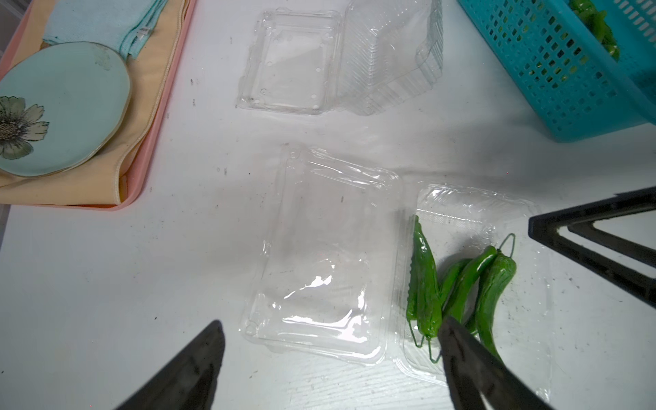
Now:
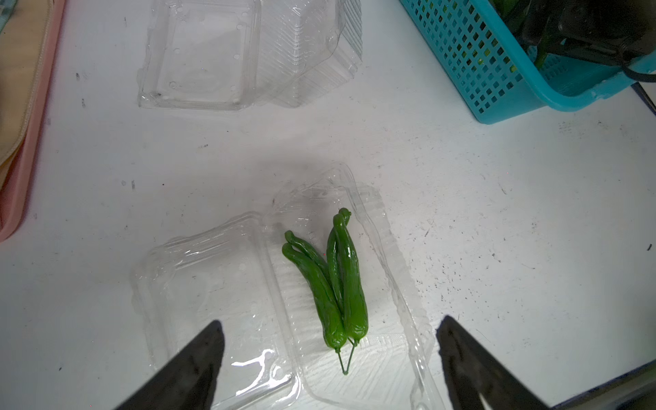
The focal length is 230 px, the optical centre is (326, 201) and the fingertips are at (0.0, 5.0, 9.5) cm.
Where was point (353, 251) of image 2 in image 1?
[428, 251]
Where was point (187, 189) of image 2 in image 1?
[268, 179]
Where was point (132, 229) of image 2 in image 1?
[221, 208]
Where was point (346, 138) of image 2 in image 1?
[414, 146]
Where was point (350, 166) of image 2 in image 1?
[416, 172]
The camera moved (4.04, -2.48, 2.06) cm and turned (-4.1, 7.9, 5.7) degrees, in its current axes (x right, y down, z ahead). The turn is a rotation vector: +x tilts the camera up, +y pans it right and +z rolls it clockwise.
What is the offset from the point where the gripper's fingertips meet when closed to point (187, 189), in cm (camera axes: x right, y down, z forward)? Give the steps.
Same point in image 1: (268, 179)
Lens distortion: small
Without the rotation = (268, 179) rotated by (4.1, -7.9, -5.7) degrees = (229, 169)
Disparity in x = 229 - 187 = 42 px
Pixels from centre = 229 - 326 = -97 px
Depth = (focal length * move right - pixels from centre * move ahead) / disparity = (230 * 4.04 - (-97) * 2.06) / 42 = (929.2 - (-199.82)) / 42 = 1129.02 / 42 = 26.9 cm
Right of the camera = (x - centre x) * depth / focal length = (187 - 326) * 26.9 / 230 = -16.3 cm
Down from the camera = (y - centre y) * depth / focal length = (189 - 201) * 26.9 / 230 = -1.4 cm
From the fingertips = (right, down, depth) - fingertips = (-16.3, -1.4, 26.9) - (0.0, 5.0, 9.5) = (-16.3, -6.4, 17.4) cm
Would closing now pinch that exact spot? no
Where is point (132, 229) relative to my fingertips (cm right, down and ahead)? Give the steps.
Same point in image 1: (221, 208)
Lens distortion: small
Without the rotation = (221, 208) rotated by (4.1, -7.9, -5.7) degrees = (181, 204)
Disparity in x = 181 - 132 = 49 px
Pixels from centre = 181 - 326 = -145 px
Depth = (focal length * move right - pixels from centre * move ahead) / disparity = (230 * 4.04 - (-145) * 2.06) / 49 = (929.2 - (-298.7)) / 49 = 1227.9 / 49 = 25.1 cm
Right of the camera: about -21.2 cm
Down from the camera: about 2.9 cm
From the fingertips = (right, down, depth) - fingertips = (-21.2, 2.9, 25.1) - (0.0, 5.0, 9.5) = (-21.2, -2.1, 15.6) cm
Would closing now pinch that exact spot? no
